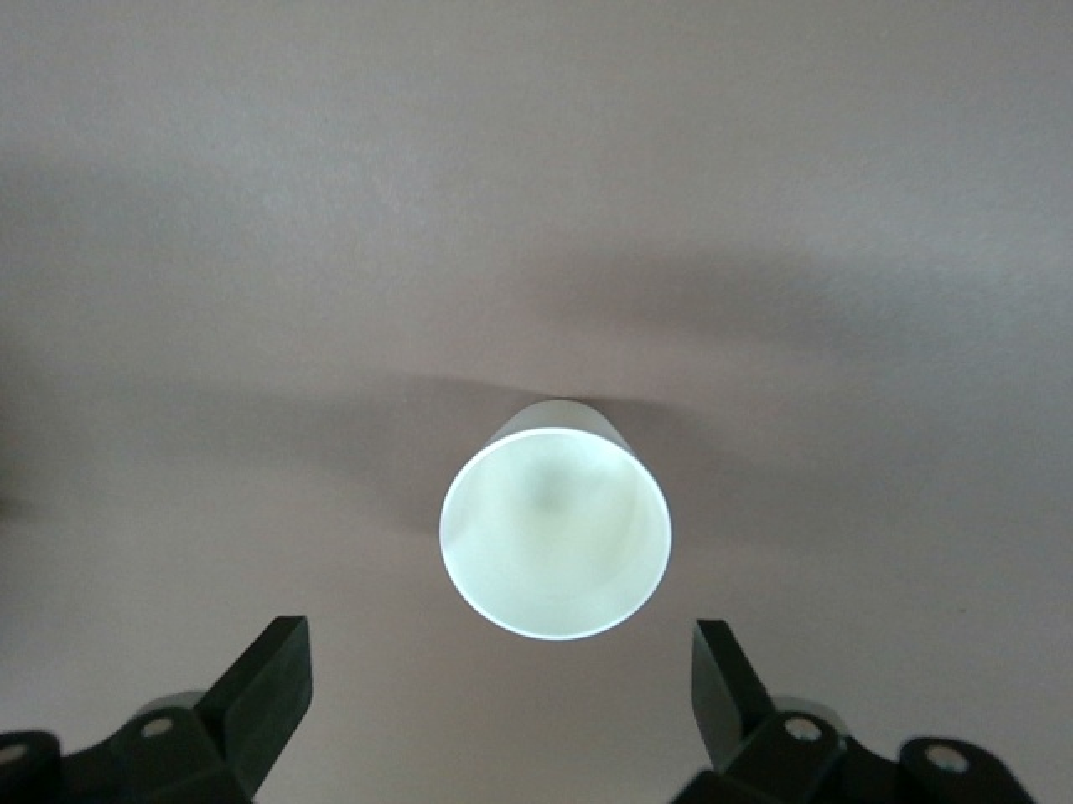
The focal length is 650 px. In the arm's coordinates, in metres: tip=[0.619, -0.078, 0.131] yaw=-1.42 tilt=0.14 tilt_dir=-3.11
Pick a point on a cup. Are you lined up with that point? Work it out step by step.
Cup: at (554, 518)
Going straight down, the gripper lands at: (523, 478)
Error right in the image ≈ 0.014 m
Error up in the image ≈ -0.019 m
Image right, in the arm's axes = (cos(yaw), sin(yaw)) = (cos(-1.42), sin(-1.42)) = (0.150, -0.989)
Image up, in the arm's axes = (-sin(yaw), cos(yaw)) = (0.989, 0.150)
Move = error right × image right + error up × image up = 0.014 × (0.150, -0.989) + (-0.019) × (0.989, 0.150) = (-0.017, -0.017) m
New position = tip + move = (0.619, -0.078) + (-0.017, -0.017) = (0.602, -0.095) m
Distance to move = √((-0.017)² + (-0.017)²) = 0.024 m
Lined up (within 0.02 m)? 0.024 ≥ 0.02, so no
